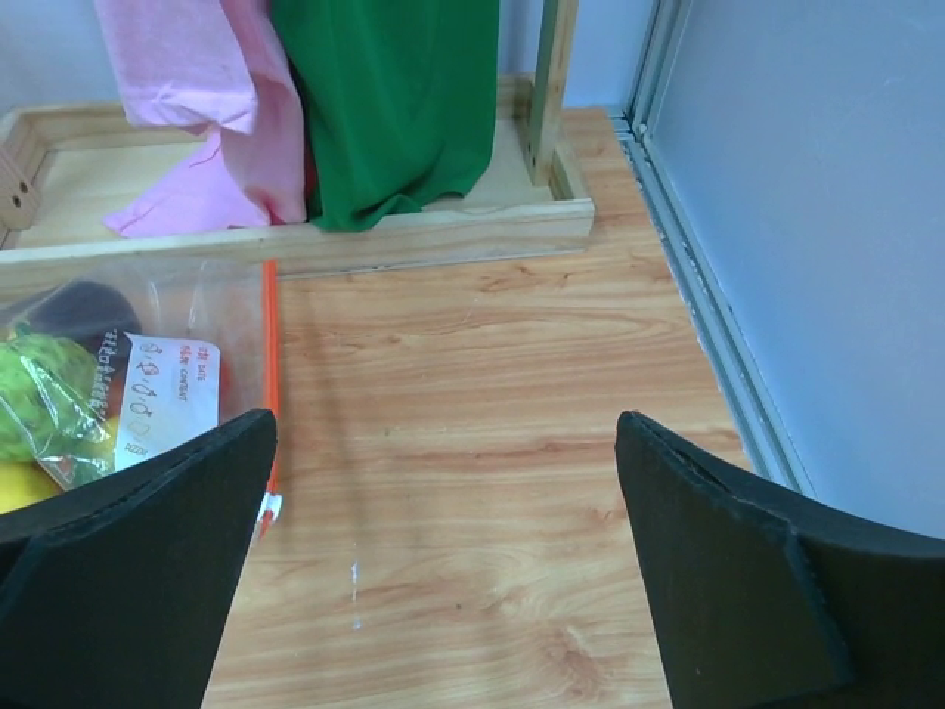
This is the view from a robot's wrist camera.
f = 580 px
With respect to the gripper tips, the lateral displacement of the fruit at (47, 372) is 8.9 inches to the left.
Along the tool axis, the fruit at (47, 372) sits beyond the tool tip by 4.4 inches.
